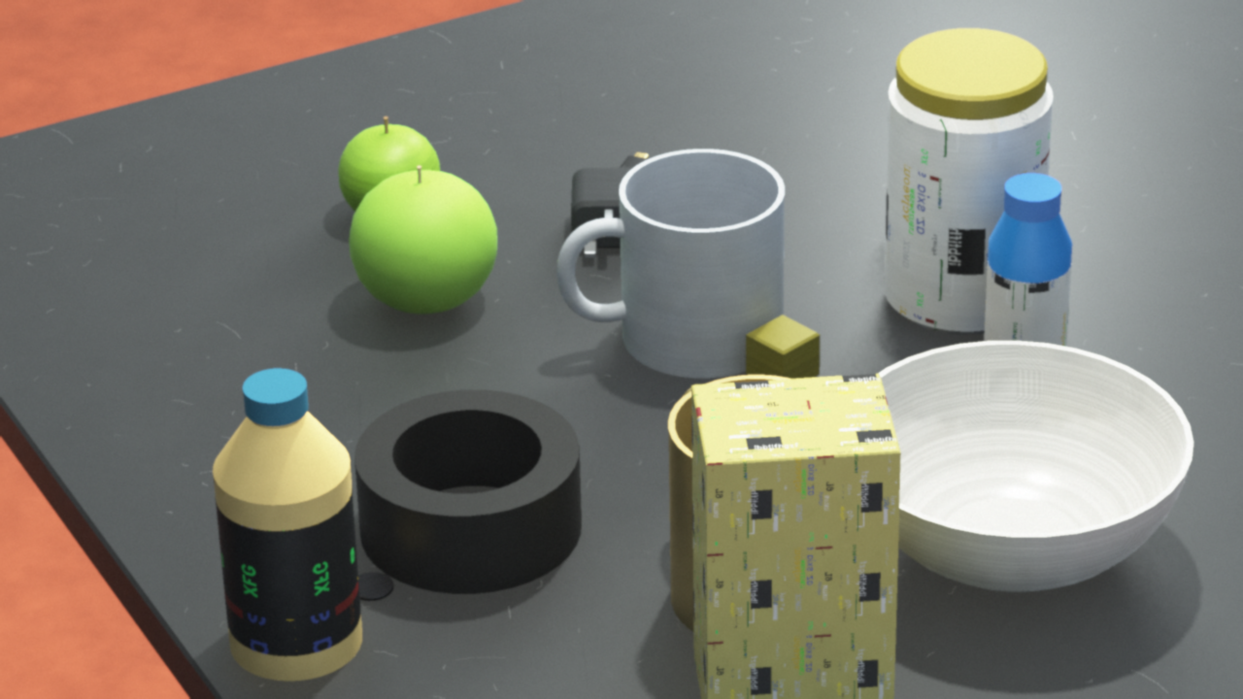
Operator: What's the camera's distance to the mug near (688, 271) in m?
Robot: 1.92 m
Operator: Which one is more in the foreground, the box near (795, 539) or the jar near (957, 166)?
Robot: The box
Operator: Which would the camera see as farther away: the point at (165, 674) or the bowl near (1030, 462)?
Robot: The point at (165, 674)
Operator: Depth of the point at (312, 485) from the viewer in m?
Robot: 1.69 m
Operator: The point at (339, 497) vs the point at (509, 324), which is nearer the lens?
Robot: The point at (339, 497)
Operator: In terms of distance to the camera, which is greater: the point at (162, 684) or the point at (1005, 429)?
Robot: The point at (162, 684)
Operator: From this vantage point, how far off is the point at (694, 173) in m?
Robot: 1.99 m
